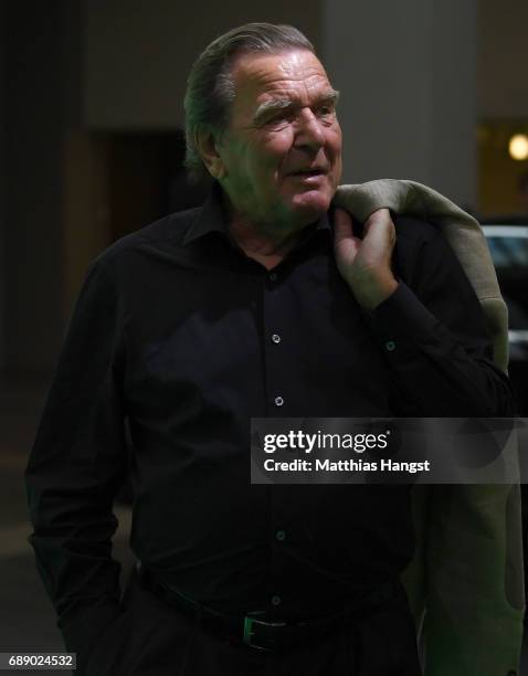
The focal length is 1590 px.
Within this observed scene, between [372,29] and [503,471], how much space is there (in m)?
7.11

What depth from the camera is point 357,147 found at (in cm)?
934

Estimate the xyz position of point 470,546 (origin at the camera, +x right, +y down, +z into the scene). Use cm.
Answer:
(32, 33, 249)

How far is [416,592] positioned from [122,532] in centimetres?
363

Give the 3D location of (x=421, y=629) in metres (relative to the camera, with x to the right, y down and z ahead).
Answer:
(0.26, 0.48, 2.63)

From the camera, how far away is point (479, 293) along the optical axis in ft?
8.14

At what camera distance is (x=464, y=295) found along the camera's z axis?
2412mm

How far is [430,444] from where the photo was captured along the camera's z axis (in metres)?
2.43

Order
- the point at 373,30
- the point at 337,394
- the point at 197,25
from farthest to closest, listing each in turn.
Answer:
the point at 197,25 > the point at 373,30 > the point at 337,394

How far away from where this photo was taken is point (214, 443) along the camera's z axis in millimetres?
2367

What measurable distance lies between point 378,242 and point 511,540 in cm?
55

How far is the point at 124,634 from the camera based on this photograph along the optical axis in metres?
2.52

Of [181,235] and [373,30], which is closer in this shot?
[181,235]

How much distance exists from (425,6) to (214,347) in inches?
280

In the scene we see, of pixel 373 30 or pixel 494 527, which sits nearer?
pixel 494 527

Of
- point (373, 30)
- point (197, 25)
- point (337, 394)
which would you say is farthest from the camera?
point (197, 25)

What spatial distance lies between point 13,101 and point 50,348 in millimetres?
2877

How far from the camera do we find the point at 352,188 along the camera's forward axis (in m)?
2.51

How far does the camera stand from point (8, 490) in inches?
358

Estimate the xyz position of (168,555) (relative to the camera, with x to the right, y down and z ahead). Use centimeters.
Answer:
(-15, 33, 242)

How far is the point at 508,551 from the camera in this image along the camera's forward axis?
8.35 ft

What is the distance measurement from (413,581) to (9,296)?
1636cm

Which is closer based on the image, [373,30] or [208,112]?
[208,112]
